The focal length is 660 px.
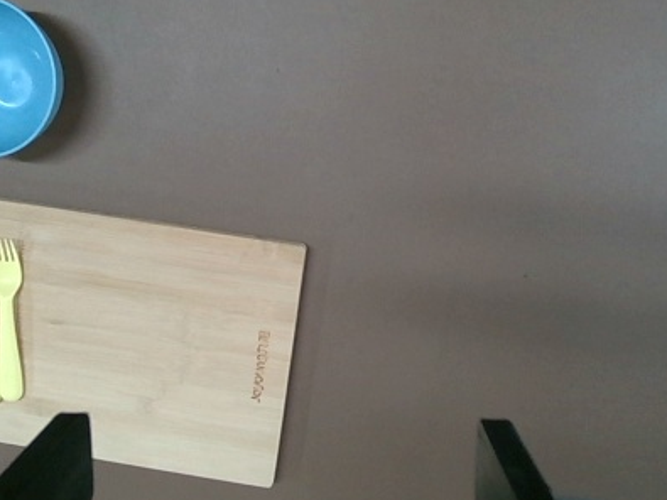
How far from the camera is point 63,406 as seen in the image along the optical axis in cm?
63.3

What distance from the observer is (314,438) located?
64.0 cm

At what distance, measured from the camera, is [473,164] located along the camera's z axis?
582 millimetres

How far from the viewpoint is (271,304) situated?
602mm

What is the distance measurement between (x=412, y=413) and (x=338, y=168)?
0.242m

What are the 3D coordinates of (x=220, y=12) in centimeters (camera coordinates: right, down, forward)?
(-10.0, -21.0, 56.4)

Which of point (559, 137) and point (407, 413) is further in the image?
point (407, 413)

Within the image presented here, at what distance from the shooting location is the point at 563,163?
0.578 metres

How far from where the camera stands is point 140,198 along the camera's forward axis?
600mm

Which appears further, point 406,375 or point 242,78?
point 406,375

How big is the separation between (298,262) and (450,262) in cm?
13.8

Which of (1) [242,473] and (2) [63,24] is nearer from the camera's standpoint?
(2) [63,24]

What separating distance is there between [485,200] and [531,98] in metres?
0.097

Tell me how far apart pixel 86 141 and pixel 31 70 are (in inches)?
3.04

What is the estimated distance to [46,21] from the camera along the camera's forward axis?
0.572 m

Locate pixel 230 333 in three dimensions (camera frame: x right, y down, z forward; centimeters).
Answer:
(-9.5, 7.6, 61.0)

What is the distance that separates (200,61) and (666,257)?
1.490 ft

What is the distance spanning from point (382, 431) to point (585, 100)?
356mm

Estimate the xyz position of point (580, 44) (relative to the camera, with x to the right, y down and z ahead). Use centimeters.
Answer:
(21.4, -17.8, 55.7)

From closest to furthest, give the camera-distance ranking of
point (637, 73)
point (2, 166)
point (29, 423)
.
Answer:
point (637, 73) < point (2, 166) < point (29, 423)

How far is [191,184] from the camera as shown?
59.6cm

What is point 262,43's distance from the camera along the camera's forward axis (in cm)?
56.8

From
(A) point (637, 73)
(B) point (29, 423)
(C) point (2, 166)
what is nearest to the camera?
(A) point (637, 73)
